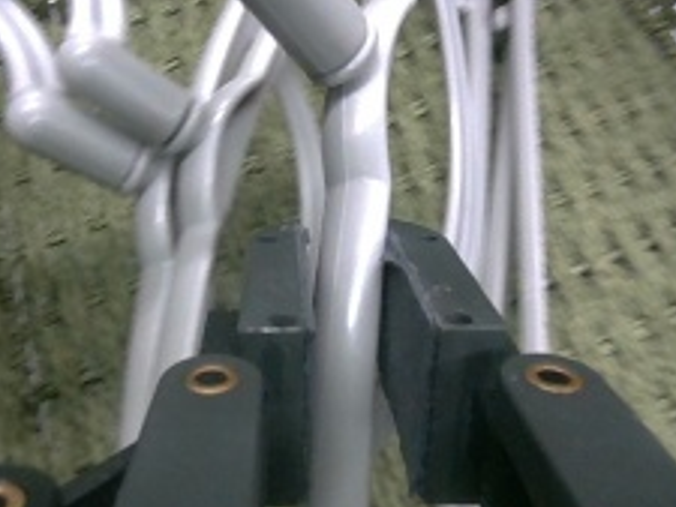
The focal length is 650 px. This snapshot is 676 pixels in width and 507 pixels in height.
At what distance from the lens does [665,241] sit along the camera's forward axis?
212 mm

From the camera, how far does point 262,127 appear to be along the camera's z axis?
22.3 centimetres

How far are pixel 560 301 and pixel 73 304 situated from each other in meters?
0.147

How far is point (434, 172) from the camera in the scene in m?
0.220

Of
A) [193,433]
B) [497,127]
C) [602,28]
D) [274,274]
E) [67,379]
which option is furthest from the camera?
[602,28]

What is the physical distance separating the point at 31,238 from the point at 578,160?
7.13 inches

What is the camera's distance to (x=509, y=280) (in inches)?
7.94

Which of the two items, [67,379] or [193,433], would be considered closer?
[193,433]

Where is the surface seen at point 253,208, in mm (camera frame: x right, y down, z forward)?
(-28, -15, 211)

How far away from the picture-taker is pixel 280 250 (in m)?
0.103

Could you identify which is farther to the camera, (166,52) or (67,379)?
(166,52)

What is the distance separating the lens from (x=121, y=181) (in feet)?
0.341

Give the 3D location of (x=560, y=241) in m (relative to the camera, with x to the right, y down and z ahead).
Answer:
(0.069, -0.004, 0.210)

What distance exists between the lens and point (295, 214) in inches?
8.30

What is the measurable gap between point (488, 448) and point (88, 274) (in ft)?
0.500

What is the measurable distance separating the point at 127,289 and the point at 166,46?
96mm

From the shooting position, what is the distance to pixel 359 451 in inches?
3.49

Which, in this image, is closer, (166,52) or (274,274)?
(274,274)

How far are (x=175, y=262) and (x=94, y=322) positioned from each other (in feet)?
0.315

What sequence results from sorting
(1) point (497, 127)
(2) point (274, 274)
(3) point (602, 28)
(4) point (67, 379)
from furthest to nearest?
(3) point (602, 28), (1) point (497, 127), (4) point (67, 379), (2) point (274, 274)

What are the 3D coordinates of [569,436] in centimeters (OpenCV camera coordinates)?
(2.2, 1.7, 6.4)

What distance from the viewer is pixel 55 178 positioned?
0.209 m

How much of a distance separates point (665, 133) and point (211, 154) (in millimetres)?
181
